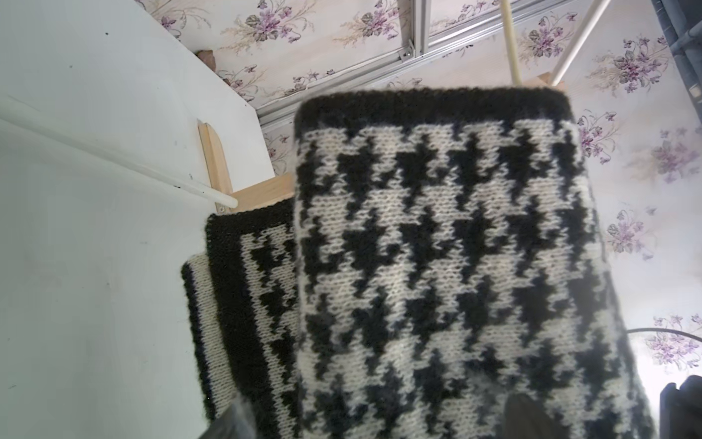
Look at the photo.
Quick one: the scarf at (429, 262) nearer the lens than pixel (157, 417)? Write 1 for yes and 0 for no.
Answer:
1
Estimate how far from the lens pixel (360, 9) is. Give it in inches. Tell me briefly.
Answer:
The distance between the lens and pixel (360, 9) is 25 inches.
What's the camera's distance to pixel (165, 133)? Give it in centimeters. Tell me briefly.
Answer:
The distance from the camera to pixel (165, 133) is 40 centimeters.
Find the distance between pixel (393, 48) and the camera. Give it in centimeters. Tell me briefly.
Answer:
Pixel (393, 48) appears at a camera distance of 76 centimeters.
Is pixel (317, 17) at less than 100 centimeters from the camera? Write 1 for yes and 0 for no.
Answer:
1
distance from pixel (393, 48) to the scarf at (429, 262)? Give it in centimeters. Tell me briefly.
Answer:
A string stretched from pixel (393, 48) to the scarf at (429, 262) would measure 75 centimeters.
